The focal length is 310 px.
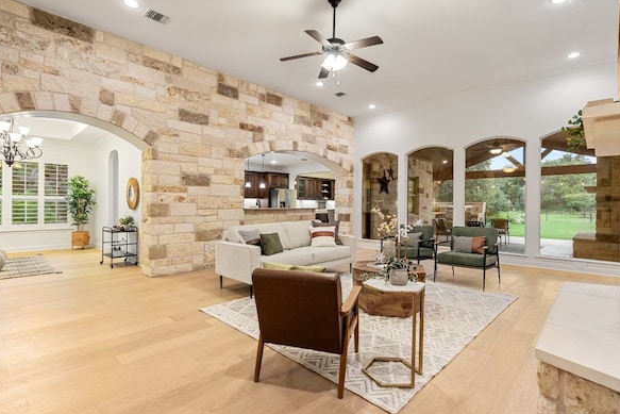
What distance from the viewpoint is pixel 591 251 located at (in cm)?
533

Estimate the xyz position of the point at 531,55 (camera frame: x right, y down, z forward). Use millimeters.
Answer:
(3599, -2455, 4906)

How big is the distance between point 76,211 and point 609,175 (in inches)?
469

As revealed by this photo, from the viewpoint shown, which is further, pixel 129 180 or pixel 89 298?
pixel 129 180

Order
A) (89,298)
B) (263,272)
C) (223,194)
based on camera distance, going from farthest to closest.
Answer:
(223,194) → (89,298) → (263,272)

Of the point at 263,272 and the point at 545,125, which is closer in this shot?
the point at 263,272

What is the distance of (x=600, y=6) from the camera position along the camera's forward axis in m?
3.64

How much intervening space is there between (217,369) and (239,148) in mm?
4488

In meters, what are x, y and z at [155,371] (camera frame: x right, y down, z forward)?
(-1.14, 1.22, 2.29)

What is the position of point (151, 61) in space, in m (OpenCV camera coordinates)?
(-2.52, -2.32, 4.93)

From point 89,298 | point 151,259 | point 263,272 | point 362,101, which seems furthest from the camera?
point 362,101

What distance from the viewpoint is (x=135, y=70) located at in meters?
4.77

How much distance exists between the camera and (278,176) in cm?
1306

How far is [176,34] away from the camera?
4.50m

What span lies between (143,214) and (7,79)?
2.32 meters

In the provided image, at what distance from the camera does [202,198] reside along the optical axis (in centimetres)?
552

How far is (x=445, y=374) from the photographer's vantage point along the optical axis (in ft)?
7.30

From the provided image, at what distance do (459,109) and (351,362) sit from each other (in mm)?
6291

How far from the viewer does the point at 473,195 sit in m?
6.71

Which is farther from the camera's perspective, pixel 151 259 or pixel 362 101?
pixel 362 101

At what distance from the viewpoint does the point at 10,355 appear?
2.53 m

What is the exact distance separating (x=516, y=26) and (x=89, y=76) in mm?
5886

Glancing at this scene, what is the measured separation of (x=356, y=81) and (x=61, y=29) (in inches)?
182
